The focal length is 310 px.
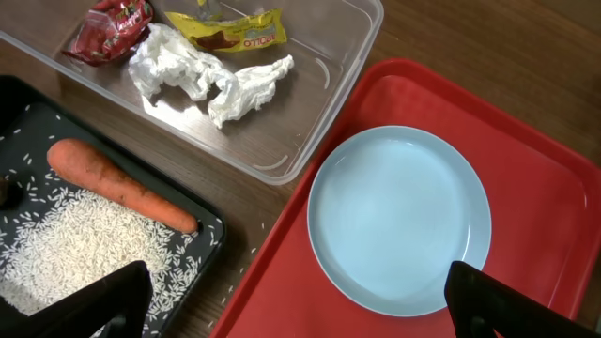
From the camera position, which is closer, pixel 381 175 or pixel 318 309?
pixel 318 309

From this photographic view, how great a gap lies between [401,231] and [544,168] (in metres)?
0.186

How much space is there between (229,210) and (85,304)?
0.244 meters

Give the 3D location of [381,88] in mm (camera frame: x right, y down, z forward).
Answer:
(92, -93, 347)

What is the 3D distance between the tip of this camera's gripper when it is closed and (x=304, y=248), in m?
0.216

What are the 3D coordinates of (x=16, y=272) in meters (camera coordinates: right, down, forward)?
(-0.267, 0.097, 0.284)

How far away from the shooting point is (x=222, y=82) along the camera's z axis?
0.957 ft

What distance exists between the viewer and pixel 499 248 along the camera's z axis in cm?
32.0

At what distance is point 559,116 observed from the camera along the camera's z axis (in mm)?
359

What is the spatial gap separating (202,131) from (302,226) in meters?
0.146

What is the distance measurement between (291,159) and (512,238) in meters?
0.251

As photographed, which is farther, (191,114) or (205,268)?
(191,114)

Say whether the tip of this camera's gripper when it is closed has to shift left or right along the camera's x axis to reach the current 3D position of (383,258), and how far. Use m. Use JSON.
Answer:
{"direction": "right", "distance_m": 0.085}

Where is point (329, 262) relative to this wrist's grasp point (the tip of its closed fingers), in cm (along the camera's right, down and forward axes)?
(2.9, 5.6, 20.2)

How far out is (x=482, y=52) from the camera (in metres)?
0.370

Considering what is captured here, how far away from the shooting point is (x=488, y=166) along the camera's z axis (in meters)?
0.337

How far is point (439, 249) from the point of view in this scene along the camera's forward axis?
1.024ft

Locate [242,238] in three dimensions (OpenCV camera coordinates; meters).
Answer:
(-0.058, 0.069, 0.306)

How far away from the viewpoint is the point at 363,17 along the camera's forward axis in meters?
0.271

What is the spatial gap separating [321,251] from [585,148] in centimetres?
33.5

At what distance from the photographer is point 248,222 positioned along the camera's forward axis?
309mm

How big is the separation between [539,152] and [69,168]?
1.600ft

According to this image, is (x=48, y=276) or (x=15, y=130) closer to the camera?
(x=48, y=276)

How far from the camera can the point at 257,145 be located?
32.6 cm

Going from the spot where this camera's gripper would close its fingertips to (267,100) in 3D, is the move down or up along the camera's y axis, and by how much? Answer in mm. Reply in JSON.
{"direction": "up", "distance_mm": 105}
